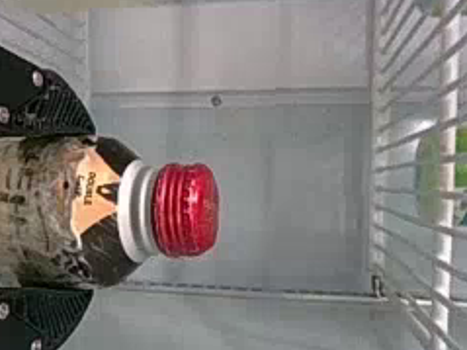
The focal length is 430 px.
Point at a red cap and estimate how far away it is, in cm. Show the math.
Location: (184, 200)
Edges: (185, 167), (185, 255)
Span in the image = 255 − 167 = 88 px
Physical span ≈ 3.5 cm
Distance from the camera = focal length × physical span ÷ span in the image = 430 × 3.5 ÷ 88 = 17.1 cm
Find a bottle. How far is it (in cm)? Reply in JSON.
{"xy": [36, 212], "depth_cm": 16.3}
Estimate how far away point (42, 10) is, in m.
0.290
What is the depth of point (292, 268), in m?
0.407
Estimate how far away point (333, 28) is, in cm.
38.5
